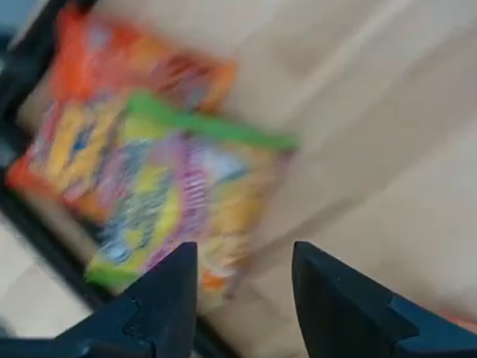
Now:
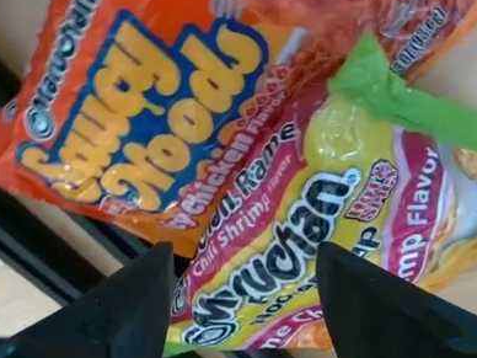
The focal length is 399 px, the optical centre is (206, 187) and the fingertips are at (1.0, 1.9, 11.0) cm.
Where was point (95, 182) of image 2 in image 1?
[62, 177]
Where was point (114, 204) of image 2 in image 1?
[75, 190]
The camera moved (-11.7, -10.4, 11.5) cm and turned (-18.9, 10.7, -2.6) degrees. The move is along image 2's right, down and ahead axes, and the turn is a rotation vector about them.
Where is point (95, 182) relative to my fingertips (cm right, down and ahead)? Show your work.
Match in image 1: (62, 177)
Lens distortion: small
Corrected for the turn = (62, 177) rotated by (18.9, -10.7, 2.6) degrees = (-41, 21)
Shift in y = 21 - 182 = -161 px
Pixels from centre = 21 - 187 = -166 px
Depth = (focal length × move down - pixels from centre × move ahead) / shift = (399 × (-10.4) - (-166) × 11.5) / (-161) = (-4149.6 - (-1909)) / (-161) = -2240.6 / (-161) = 13.9 cm
Right of the camera = (x - centre x) × depth / focal length = (95 - 206) × 13.9 / 399 = -3.9 cm
Down from the camera = (y - centre y) × depth / focal length = (182 - 187) × 13.9 / 399 = -0.2 cm
From the fingertips = (right, down, depth) - fingertips = (-3.9, -0.2, 13.9) - (1.0, 1.9, 11.0) = (-4.9, -2.1, 2.9) cm
Between the fingers? no
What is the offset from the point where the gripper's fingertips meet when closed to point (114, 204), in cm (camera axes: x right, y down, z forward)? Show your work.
Match in image 1: (75, 190)
Lens distortion: small
Corrected for the turn = (75, 190) rotated by (18.9, -10.7, 2.6) degrees = (-22, 38)
Shift in y = 38 - 204 = -166 px
Pixels from centre = 38 - 187 = -149 px
Depth = (focal length × move down - pixels from centre × move ahead) / shift = (399 × (-10.4) - (-149) × 11.5) / (-166) = (-4149.6 - (-1713.5)) / (-166) = -2436.1 / (-166) = 14.7 cm
Right of the camera = (x - centre x) × depth / focal length = (114 - 206) × 14.7 / 399 = -3.4 cm
Down from the camera = (y - centre y) × depth / focal length = (204 - 187) × 14.7 / 399 = 0.6 cm
From the fingertips = (right, down, depth) - fingertips = (-3.4, 0.6, 14.7) - (1.0, 1.9, 11.0) = (-4.4, -1.3, 3.7) cm
Between the fingers? no
